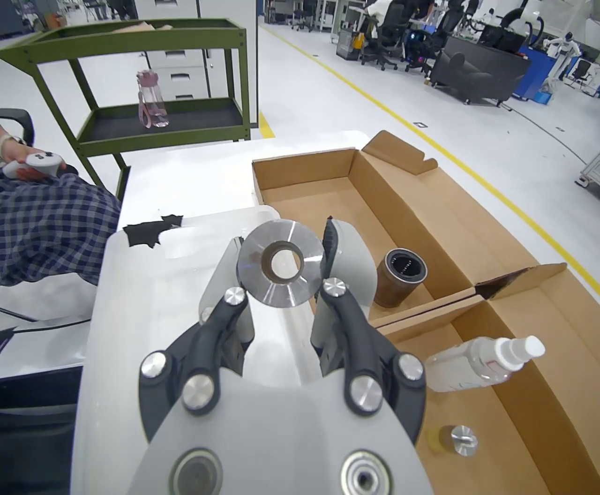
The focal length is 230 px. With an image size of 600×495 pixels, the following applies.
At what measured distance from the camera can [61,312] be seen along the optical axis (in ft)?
2.78

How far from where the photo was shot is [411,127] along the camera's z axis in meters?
2.19

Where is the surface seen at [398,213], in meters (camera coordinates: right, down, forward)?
(0.175, -0.041, 0.365)

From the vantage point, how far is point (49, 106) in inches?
24.04

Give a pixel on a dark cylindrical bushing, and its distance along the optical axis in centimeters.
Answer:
(401, 276), 26.2 centimeters

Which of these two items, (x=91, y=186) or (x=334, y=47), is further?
(x=334, y=47)

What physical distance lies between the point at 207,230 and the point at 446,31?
5016mm

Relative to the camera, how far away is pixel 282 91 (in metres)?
2.52

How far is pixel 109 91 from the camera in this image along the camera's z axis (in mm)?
2182

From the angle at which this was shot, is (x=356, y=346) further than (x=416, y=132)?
No

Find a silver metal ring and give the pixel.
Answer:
[281, 263]

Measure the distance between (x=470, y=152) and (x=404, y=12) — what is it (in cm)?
283.8

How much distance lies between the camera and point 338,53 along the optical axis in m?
3.96

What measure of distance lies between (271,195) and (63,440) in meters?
0.66

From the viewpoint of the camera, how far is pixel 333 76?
10.087 feet

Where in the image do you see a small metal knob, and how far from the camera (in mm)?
(458, 440), 183 mm

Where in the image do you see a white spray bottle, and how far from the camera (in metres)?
(483, 363), 0.176 metres

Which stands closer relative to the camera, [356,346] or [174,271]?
[356,346]

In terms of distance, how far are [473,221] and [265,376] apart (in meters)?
0.49

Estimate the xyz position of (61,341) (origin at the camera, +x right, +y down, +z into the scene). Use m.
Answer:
(-0.505, 0.229, 0.461)

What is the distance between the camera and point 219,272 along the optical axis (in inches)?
4.08
